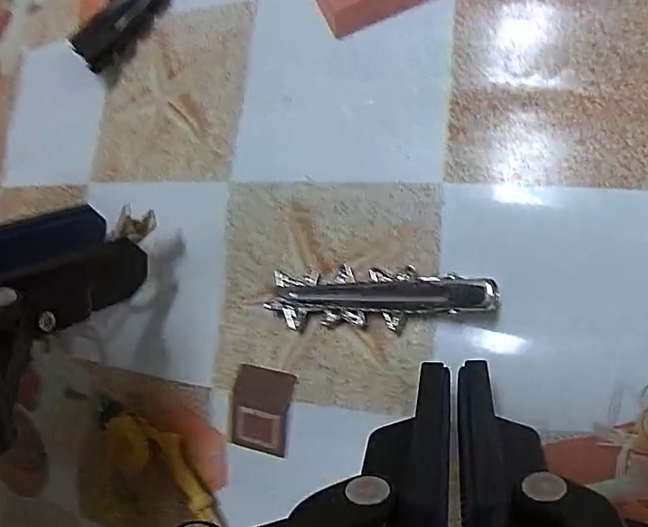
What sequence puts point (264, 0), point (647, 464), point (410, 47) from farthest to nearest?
point (264, 0)
point (410, 47)
point (647, 464)

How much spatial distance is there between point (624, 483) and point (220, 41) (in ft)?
0.597

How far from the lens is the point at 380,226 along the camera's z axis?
0.491ft

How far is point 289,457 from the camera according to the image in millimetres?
155

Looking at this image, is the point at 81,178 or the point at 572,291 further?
the point at 81,178

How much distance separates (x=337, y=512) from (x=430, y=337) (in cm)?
7.2

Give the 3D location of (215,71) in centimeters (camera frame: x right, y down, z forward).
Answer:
(-3.8, -6.3, 17.6)

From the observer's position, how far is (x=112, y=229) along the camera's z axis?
18.9 centimetres

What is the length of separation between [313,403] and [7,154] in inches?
7.10

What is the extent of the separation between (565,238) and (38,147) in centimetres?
20.6

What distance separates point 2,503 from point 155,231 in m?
0.161

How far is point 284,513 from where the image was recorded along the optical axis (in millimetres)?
155

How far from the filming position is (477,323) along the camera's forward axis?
0.452ft

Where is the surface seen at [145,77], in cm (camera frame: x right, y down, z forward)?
(-6.8, -6.6, 18.8)

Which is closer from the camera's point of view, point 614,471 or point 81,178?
point 614,471

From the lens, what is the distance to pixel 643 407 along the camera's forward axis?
0.392 ft

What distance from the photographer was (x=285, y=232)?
16.1 centimetres

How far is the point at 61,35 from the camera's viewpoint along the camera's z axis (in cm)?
21.3

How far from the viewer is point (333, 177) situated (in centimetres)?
15.6

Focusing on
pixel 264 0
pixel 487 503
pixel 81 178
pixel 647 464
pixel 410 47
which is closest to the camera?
pixel 487 503

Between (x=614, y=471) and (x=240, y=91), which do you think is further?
(x=240, y=91)

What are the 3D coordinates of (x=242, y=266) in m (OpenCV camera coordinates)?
(-0.025, 0.001, 0.166)

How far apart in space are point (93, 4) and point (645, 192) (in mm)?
222
